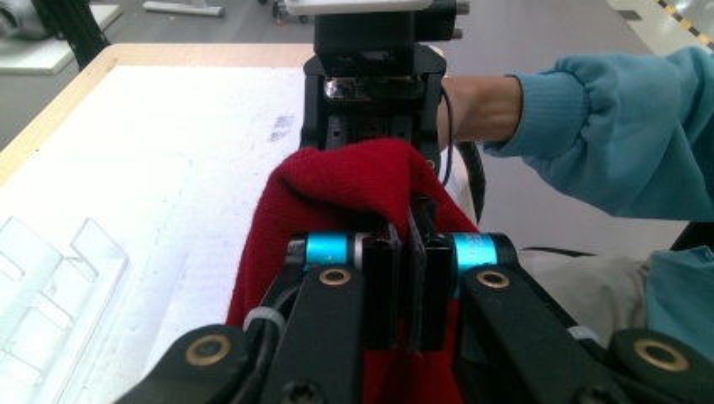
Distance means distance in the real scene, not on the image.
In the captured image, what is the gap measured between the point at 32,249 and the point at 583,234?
4.093 ft

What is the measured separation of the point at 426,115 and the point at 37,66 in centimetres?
224.5

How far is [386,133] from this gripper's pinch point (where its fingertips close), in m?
0.09

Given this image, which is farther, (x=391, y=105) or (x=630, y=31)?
(x=630, y=31)

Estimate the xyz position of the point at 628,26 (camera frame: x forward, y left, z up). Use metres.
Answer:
(1.881, -1.410, 0.914)

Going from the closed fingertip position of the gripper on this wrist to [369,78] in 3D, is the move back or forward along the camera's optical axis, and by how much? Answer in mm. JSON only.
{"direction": "forward", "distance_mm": 59}

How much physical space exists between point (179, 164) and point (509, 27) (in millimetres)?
1954

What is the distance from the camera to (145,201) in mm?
390

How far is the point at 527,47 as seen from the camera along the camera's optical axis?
1.74 meters

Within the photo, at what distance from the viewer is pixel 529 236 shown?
1.10 m

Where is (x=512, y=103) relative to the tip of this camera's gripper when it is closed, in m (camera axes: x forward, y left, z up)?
(0.151, -0.104, 0.079)

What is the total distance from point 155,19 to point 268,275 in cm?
246.1

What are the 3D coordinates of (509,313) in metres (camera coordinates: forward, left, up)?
(0.063, -0.026, -0.019)

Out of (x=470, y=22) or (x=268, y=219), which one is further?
(x=470, y=22)

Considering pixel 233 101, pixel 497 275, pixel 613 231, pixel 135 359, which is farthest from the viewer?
pixel 613 231

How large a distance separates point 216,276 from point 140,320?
0.07 metres

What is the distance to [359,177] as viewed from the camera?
0.09 meters

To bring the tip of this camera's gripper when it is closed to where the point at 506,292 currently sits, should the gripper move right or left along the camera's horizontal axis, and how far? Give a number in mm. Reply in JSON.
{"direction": "right", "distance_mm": 19}

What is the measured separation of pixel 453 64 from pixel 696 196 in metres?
1.50

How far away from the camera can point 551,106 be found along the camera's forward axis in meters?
0.27

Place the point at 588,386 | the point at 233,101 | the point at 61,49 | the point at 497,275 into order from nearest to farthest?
the point at 588,386, the point at 497,275, the point at 233,101, the point at 61,49

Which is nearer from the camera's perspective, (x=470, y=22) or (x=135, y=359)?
(x=135, y=359)

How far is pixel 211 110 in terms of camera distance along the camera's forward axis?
0.49 metres

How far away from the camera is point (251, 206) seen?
38.3 centimetres

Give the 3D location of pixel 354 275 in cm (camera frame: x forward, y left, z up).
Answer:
(7.3, 0.1, -1.5)

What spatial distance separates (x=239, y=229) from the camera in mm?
365

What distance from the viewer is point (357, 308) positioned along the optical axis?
6.3 cm
